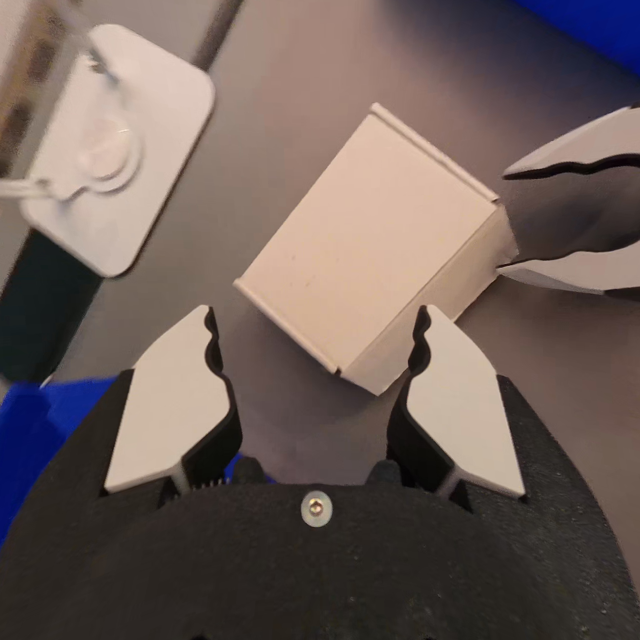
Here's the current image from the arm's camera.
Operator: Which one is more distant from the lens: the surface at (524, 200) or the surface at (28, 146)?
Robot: surface at (28, 146)
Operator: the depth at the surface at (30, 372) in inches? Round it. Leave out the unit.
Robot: 12
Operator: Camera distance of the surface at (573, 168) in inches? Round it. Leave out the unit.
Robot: 6
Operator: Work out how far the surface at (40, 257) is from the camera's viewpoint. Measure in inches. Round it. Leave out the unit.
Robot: 12
